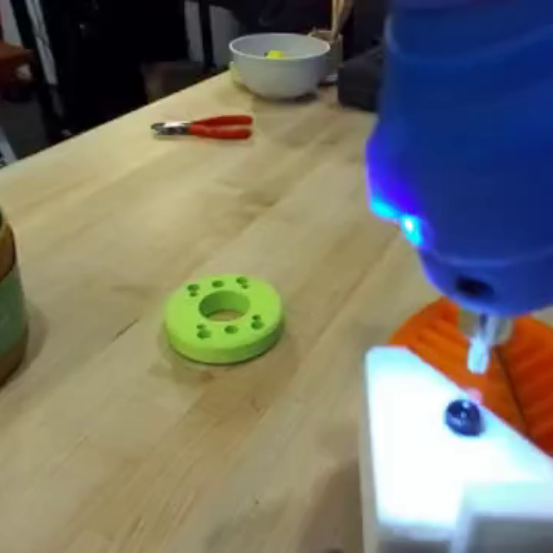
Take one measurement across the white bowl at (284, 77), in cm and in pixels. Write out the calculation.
Real size: about 13.5 cm
Opposite edges: (235, 66), (326, 66)
Size in the image = 326 - 235 = 91 px
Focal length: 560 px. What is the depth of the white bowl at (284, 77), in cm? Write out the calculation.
Distance from the camera = focal length * real size / size in the image = 560 * 13.5 / 91 = 83.1 cm
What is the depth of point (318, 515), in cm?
31.0
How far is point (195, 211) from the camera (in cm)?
58.0
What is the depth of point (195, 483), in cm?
32.3
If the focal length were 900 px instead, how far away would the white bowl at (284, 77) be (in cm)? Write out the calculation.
Distance from the camera = focal length * real size / size in the image = 900 * 13.5 / 91 = 133.5 cm
